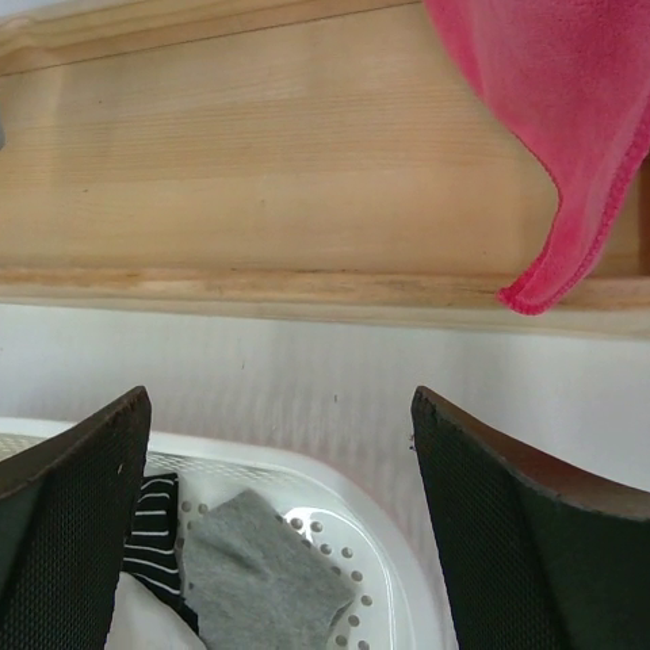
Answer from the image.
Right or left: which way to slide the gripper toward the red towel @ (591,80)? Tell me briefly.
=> Should be right.
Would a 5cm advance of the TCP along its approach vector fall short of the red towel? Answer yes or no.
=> Yes
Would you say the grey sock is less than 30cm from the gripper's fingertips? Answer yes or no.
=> Yes
